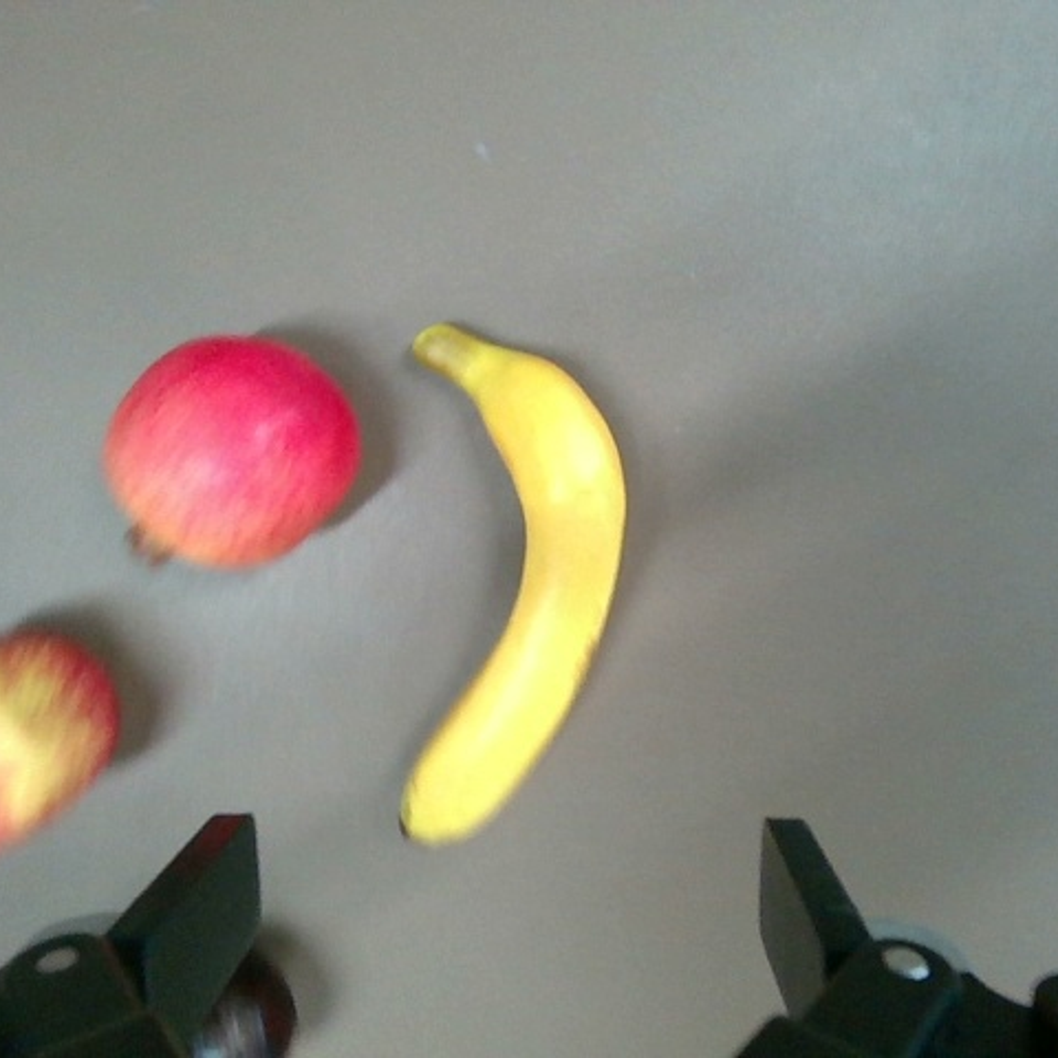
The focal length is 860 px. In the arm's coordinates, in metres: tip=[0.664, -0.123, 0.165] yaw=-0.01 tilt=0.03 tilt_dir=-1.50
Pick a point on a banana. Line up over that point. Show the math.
Banana: at (534, 594)
Going straight down, the gripper lands at: (532, 672)
Offset right in the image: about 0.002 m
Offset up in the image: about 0.027 m
Image right, in the arm's axes = (cos(yaw), sin(yaw)) = (cos(-0.01), sin(-0.01)) = (1.000, -0.010)
Image up, in the arm's axes = (-sin(yaw), cos(yaw)) = (0.010, 1.000)
Move = offset right * image right + offset up * image up = 0.002 * (1.000, -0.010) + 0.027 * (0.010, 1.000) = (0.002, 0.027) m
Goal = tip + move = (0.664, -0.123) + (0.002, 0.027) = (0.666, -0.096) m
Distance to move = sqrt(0.002^2 + 0.027^2) = 0.027 m
Lined up before moving (within 0.02 m)? 0.027 >= 0.02, so no
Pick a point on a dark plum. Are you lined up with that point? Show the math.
Dark plum: at (250, 1019)
Going straight down, the gripper lands at: (532, 672)
Offset right in the image: about -0.109 m
Offset up in the image: about -0.132 m
Image right, in the arm's axes = (cos(yaw), sin(yaw)) = (cos(-0.01), sin(-0.01)) = (1.000, -0.010)
Image up, in the arm's axes = (-sin(yaw), cos(yaw)) = (0.010, 1.000)
Move = offset right * image right + offset up * image up = -0.109 * (1.000, -0.010) + (-0.132) * (0.010, 1.000) = (-0.110, -0.131) m
Goal = tip + move = (0.664, -0.123) + (-0.110, -0.131) = (0.554, -0.254) m
Distance to move = sqrt((-0.110)^2 + (-0.131)^2) = 0.171 m
Lined up (within 0.02 m)? 0.171 >= 0.02, so no
